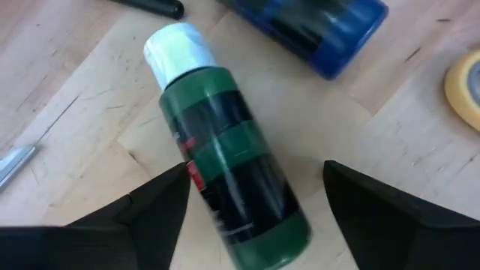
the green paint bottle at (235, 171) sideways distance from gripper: 11 millimetres left
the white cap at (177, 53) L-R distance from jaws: 34 millimetres left
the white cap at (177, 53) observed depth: 93 millimetres
